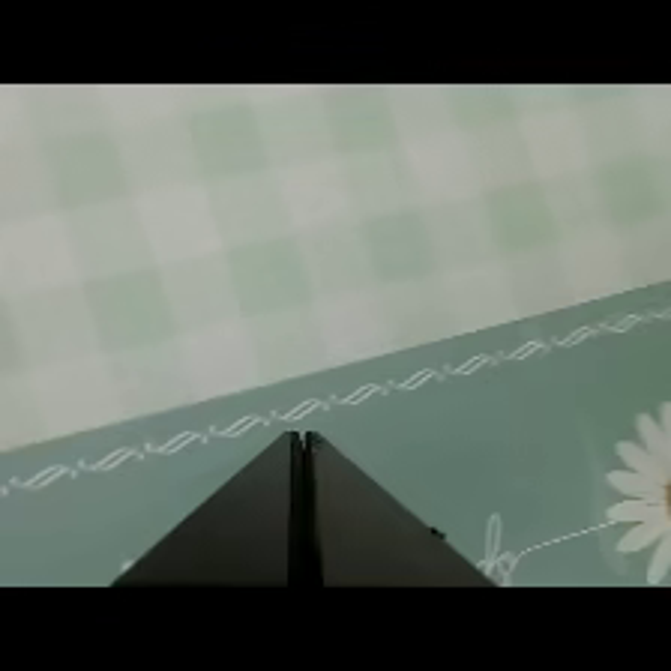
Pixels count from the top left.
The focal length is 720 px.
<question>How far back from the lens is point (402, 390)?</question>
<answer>40.8 cm.</answer>
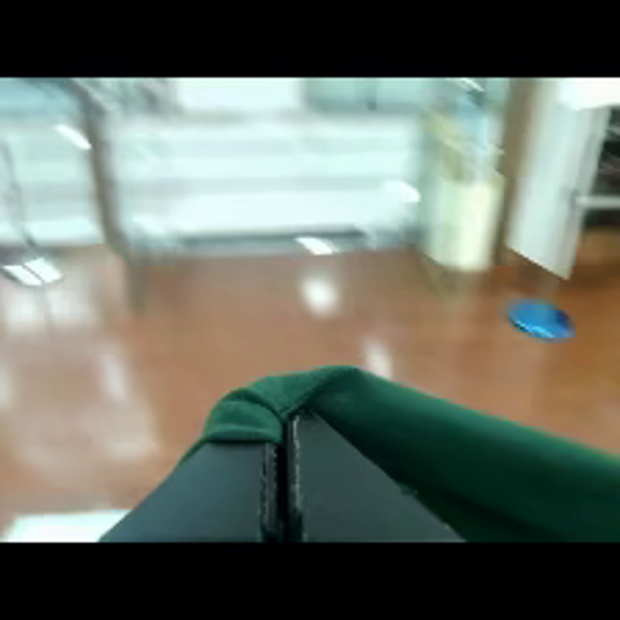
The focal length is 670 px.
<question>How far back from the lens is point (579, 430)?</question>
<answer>104.4 cm.</answer>
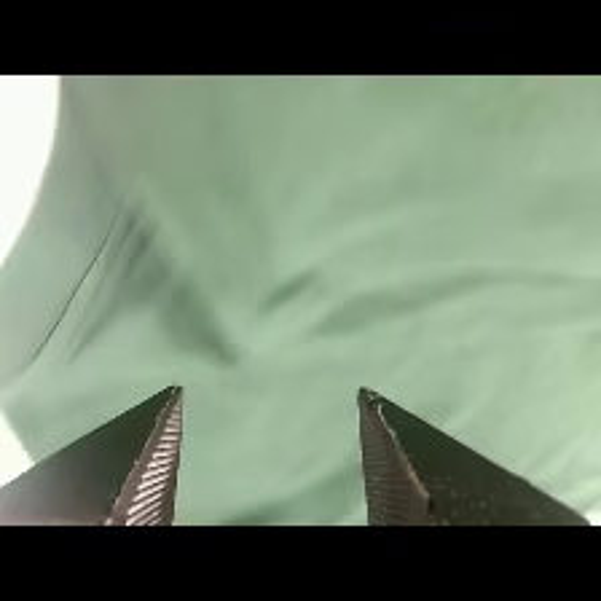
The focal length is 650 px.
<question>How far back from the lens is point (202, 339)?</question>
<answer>23.9 cm.</answer>
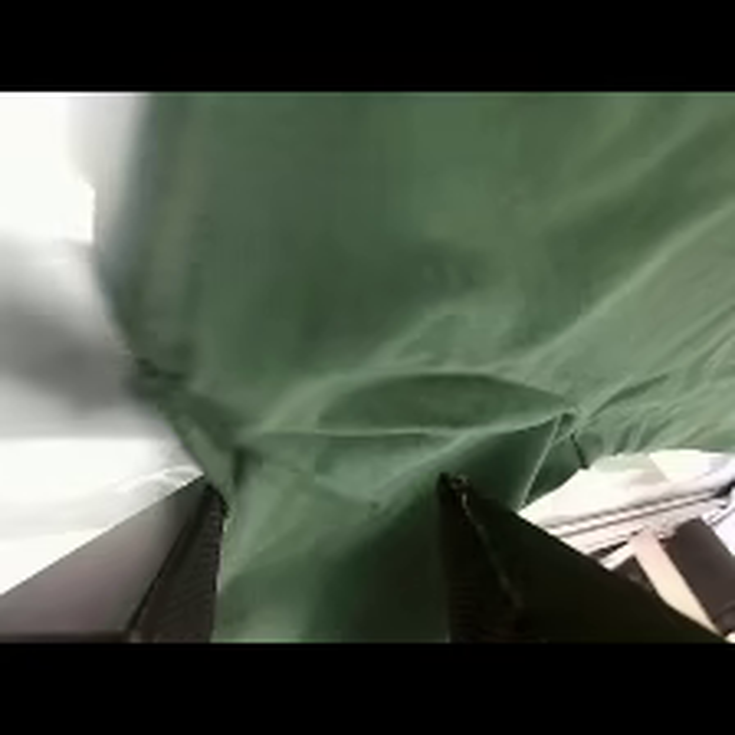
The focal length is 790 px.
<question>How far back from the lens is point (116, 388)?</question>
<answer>14.6 cm.</answer>
